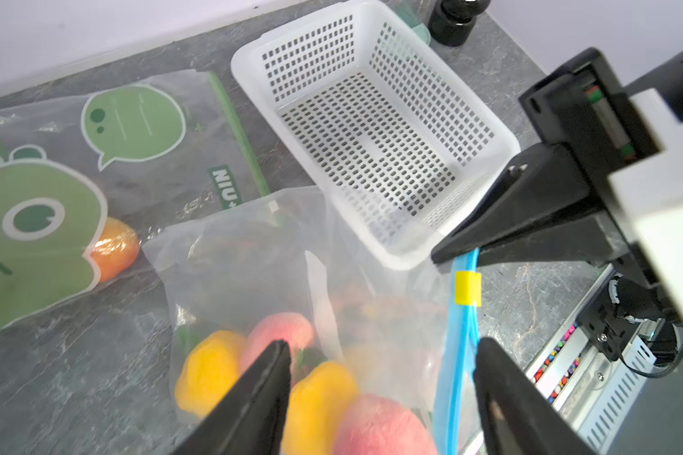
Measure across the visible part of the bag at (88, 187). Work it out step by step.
Physical size ≈ 21.4 cm
Edges: (70, 96), (108, 280)
Size in the image = √((108 - 70)² + (280 - 96)²) = 188 px
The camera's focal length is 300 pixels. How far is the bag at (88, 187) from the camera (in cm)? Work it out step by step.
Distance from the camera = focal length · physical size / size in the image = 300 · 21.4 / 188 = 34.1 cm
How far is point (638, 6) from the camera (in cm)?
52.2
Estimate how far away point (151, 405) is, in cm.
32.4
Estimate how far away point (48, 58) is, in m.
0.46
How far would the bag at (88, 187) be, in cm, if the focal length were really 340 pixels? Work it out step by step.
Distance from the camera = focal length · physical size / size in the image = 340 · 21.4 / 188 = 38.7 cm
